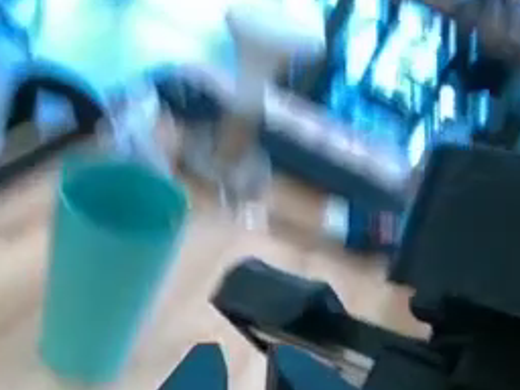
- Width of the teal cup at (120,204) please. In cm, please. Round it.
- Around 7 cm across.
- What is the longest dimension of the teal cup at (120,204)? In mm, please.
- 140 mm, roughly.
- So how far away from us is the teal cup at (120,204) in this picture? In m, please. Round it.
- 0.40 m or so.
